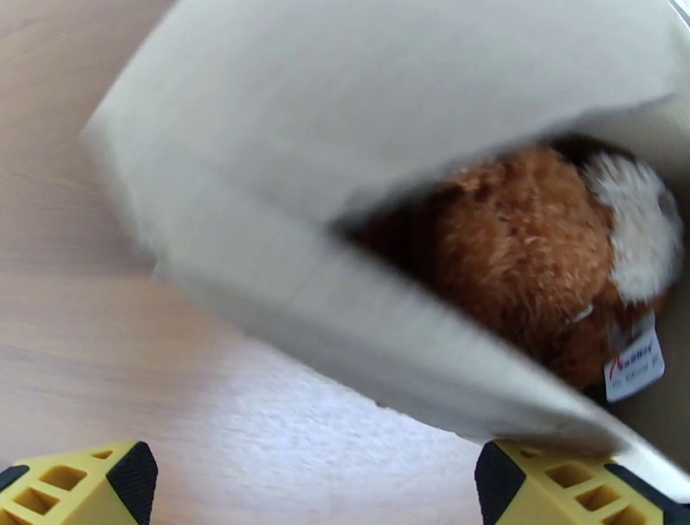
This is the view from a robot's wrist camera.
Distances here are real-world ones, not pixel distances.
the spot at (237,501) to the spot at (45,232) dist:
21.7 centimetres
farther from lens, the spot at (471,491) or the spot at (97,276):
the spot at (471,491)
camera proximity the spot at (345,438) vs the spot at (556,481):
the spot at (556,481)
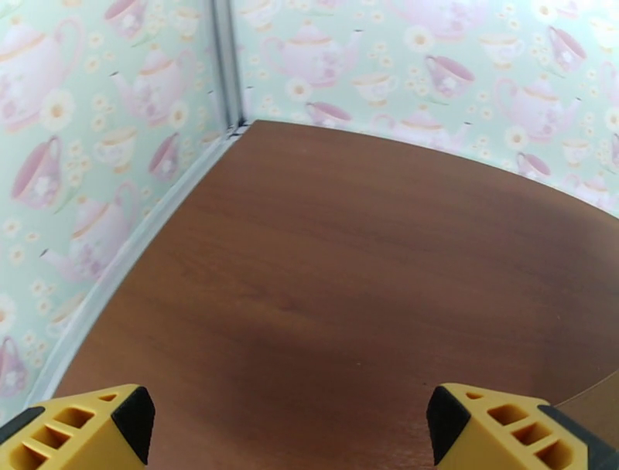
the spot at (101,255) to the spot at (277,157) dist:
23.1 centimetres
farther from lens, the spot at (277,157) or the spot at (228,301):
the spot at (277,157)
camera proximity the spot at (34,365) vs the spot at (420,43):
the spot at (34,365)
